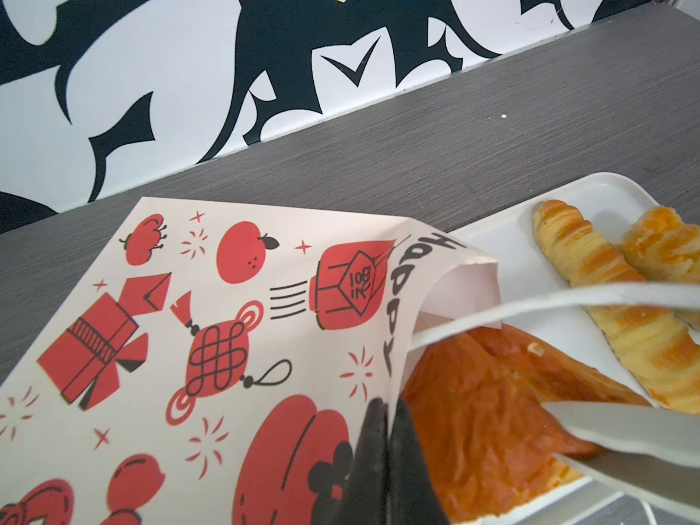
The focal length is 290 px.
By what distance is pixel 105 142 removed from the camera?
395 mm

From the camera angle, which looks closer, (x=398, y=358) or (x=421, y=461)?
(x=421, y=461)

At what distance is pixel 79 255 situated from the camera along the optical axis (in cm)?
37.6

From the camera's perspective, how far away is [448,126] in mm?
376

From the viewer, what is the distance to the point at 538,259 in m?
0.272

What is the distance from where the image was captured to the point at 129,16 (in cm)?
31.1

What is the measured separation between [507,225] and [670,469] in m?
0.231

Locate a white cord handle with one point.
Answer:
[545,300]

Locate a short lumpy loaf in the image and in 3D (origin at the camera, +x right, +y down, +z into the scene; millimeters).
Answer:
(681, 259), at (275, -2, 210)

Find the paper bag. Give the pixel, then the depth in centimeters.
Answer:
(208, 327), 21.9 centimeters

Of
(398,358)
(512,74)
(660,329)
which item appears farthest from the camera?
(512,74)

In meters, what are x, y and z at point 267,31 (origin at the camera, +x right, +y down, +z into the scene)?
(-0.095, -0.254, 0.348)

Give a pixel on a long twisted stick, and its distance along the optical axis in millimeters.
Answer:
(591, 254), 235 millimeters

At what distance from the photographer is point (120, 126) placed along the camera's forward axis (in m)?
0.385

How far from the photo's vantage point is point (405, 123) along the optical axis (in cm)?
39.1

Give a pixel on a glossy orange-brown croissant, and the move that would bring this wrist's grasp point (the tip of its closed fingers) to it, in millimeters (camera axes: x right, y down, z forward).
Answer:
[477,410], offset (45, 12, 28)

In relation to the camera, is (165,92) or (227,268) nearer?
(227,268)

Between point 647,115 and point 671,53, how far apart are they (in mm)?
159

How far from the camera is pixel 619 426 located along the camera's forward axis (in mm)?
101

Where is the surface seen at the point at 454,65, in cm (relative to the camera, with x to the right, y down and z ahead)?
(17.1, -29.8, 44.5)

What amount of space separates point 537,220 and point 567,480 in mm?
225

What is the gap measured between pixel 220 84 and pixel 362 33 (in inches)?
7.50
